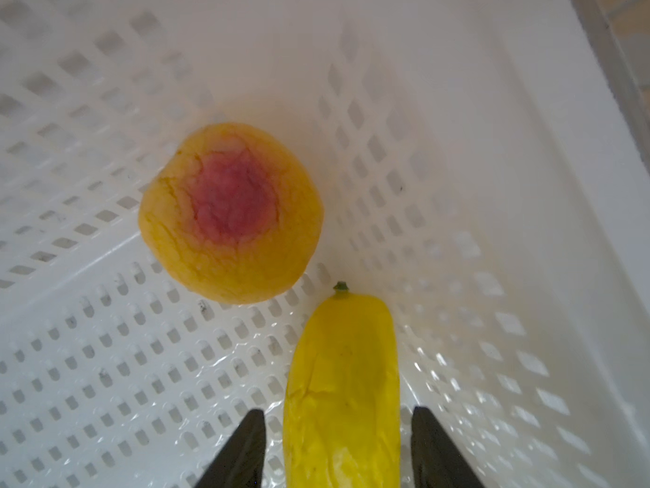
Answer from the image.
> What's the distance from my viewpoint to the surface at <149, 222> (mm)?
103 mm
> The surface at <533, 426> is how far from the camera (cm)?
8.6 cm
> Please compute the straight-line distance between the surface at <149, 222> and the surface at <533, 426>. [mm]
128 mm
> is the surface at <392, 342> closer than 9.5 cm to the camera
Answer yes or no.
no
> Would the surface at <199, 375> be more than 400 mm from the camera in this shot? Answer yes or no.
no
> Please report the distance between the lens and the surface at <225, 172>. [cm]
10.1 cm
